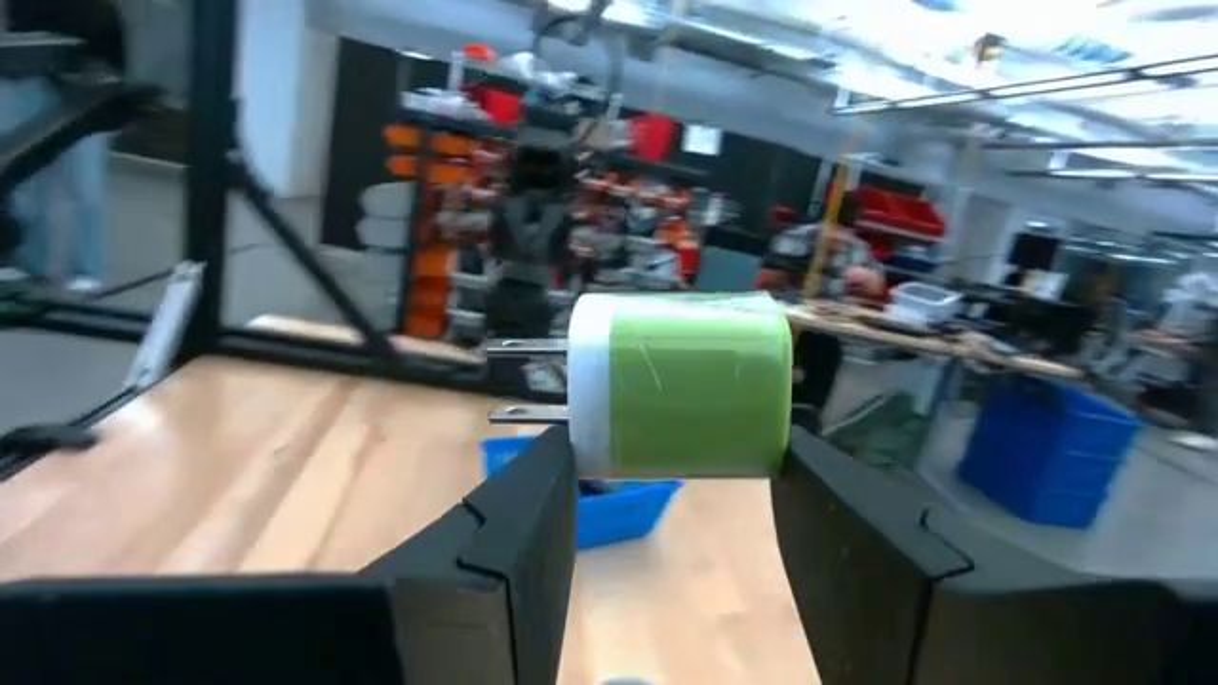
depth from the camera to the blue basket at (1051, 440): 9 feet
